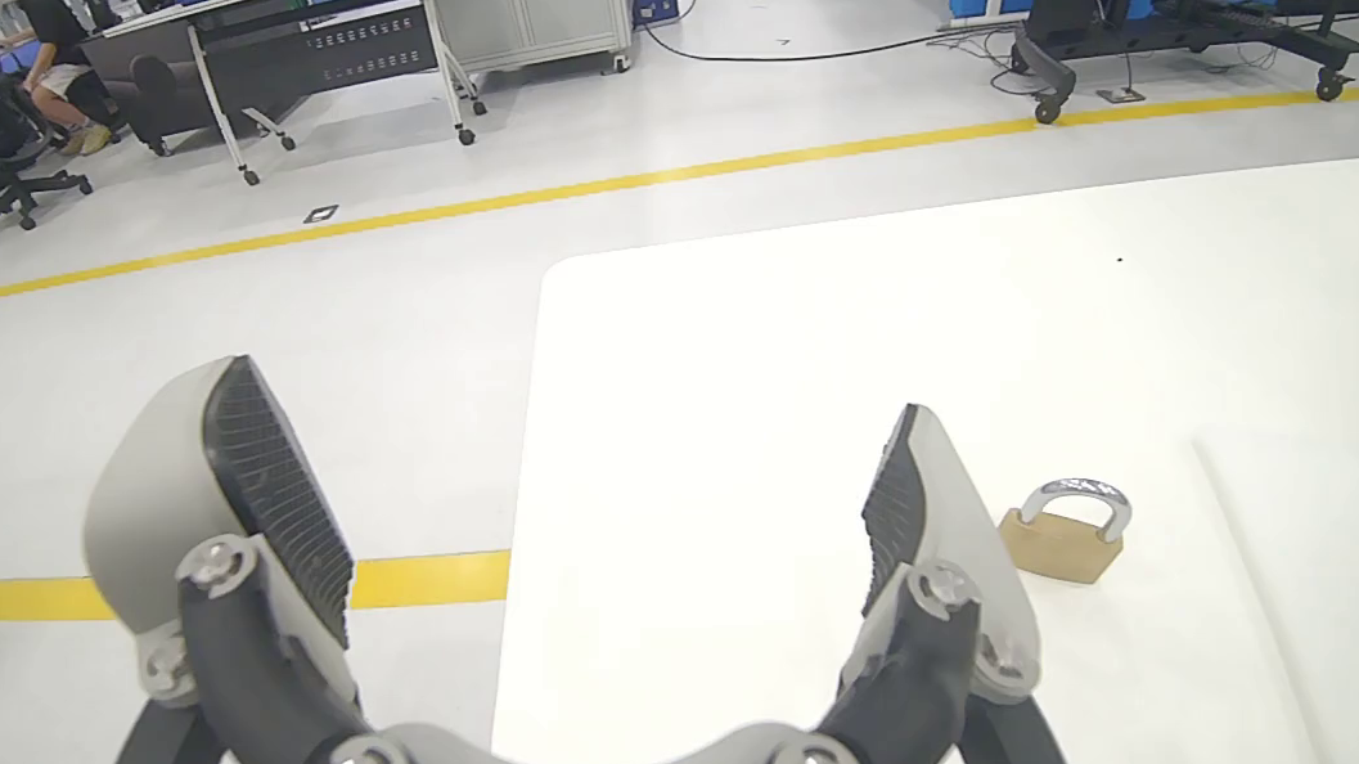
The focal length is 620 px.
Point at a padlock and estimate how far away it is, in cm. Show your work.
Position in the image: (1044, 543)
Endpoints: (1008, 511), (1121, 541)
Span in the image = sqrt((1121 - 1008)**2 + (541 - 511)**2) = 117 px
True span ~ 4.5 cm
Distance = focal length * true span / span in the image = 620 * 4.5 / 117 = 23.8 cm
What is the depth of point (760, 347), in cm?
41.0
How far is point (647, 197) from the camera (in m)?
2.048
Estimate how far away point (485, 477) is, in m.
1.317
